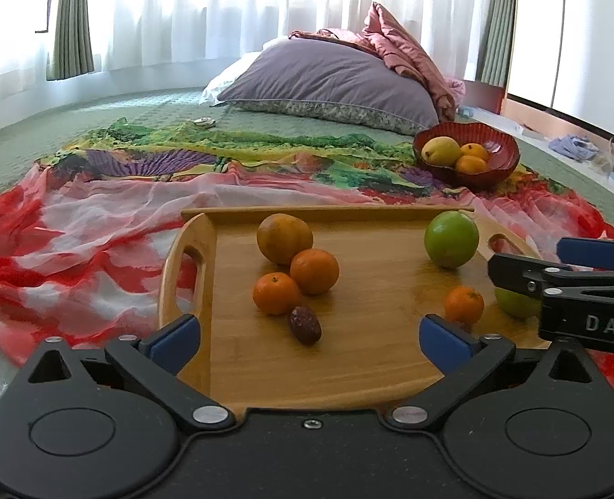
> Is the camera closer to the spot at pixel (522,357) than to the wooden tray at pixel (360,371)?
yes
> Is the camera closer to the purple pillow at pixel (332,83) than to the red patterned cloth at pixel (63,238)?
no
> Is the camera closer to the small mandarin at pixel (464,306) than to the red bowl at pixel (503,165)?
yes
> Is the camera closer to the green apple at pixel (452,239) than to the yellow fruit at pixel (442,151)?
yes
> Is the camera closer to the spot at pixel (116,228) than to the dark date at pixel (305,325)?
no
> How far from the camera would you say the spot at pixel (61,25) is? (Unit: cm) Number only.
95.7
